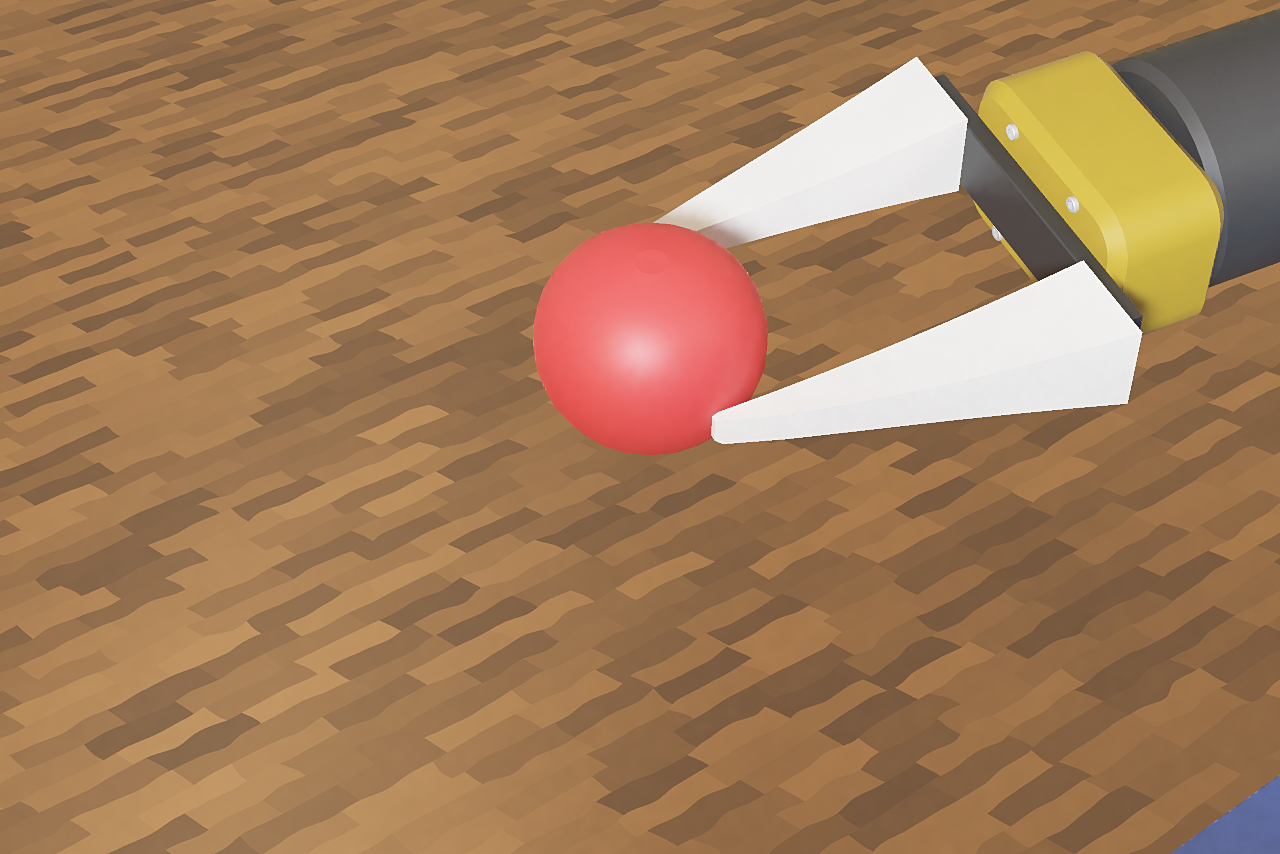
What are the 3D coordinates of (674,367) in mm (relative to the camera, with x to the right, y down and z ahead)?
(9, -16, 746)

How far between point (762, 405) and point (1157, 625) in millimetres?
1397

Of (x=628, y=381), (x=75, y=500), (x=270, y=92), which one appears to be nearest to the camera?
(x=628, y=381)

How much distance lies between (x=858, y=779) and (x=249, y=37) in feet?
5.41

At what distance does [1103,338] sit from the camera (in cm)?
76.7

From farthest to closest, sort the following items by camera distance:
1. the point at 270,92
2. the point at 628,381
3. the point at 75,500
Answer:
1. the point at 270,92
2. the point at 75,500
3. the point at 628,381

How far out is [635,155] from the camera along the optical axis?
2.94 m

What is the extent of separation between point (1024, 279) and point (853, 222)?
210mm

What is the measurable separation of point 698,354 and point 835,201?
10.0 centimetres

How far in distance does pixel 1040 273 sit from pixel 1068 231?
0.80 inches

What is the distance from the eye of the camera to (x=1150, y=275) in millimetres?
792

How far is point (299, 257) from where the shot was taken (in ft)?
8.95

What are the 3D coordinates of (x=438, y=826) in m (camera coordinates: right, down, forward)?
(-0.140, 0.277, 1.900)

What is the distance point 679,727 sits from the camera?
1997 mm

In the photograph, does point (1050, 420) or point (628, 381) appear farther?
point (1050, 420)

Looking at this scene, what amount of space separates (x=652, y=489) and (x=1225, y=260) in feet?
4.94

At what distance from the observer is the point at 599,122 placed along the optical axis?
9.907ft

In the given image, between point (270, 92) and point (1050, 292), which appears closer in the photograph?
point (1050, 292)

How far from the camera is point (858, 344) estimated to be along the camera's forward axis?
2530 millimetres

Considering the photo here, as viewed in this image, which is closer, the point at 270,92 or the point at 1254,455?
the point at 1254,455

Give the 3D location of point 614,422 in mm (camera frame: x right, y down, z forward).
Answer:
(-7, -1, 757)

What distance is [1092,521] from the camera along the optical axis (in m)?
2.24

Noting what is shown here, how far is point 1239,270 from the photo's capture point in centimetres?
82.1
